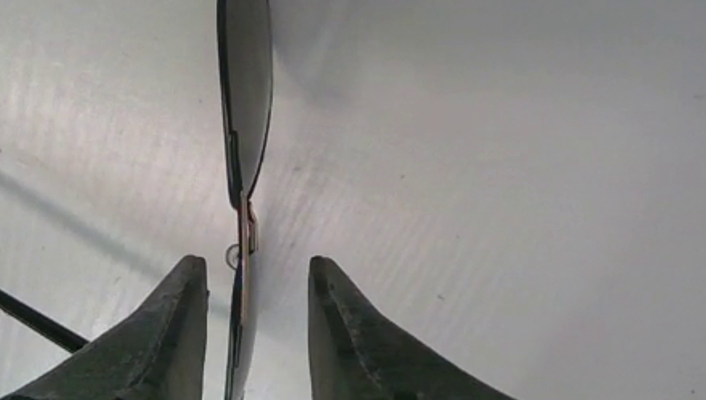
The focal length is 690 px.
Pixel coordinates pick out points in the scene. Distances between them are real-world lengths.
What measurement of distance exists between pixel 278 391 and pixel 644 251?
5.23 inches

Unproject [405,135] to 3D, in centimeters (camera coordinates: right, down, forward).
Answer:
(1.5, -1.9, 20.8)

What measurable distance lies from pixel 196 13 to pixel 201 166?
48 millimetres

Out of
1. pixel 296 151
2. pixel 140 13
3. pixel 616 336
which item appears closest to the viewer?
pixel 140 13

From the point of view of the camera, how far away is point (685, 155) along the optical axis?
0.697 ft

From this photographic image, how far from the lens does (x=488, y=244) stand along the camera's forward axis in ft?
0.742

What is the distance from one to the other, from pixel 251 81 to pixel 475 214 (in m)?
0.083

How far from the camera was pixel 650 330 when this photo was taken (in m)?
0.242

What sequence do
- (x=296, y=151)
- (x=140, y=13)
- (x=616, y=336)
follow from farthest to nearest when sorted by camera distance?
(x=616, y=336), (x=296, y=151), (x=140, y=13)

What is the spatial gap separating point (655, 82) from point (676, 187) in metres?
0.035

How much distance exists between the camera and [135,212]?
0.722 feet

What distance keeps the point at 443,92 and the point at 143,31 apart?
0.088m

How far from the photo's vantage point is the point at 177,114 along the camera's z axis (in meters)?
0.205

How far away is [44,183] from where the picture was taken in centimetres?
21.5

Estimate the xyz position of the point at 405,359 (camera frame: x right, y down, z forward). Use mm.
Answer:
(6, 21, 91)

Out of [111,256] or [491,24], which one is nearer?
[491,24]

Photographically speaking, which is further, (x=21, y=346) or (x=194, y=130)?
(x=21, y=346)

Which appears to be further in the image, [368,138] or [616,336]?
[616,336]

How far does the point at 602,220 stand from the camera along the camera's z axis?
8.76 inches

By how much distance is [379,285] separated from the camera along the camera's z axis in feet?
0.764

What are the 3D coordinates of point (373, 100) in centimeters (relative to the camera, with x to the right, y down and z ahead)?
(0.5, -2.9, 20.3)

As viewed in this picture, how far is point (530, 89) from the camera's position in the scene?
0.664 feet

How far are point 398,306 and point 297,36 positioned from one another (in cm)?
9.8
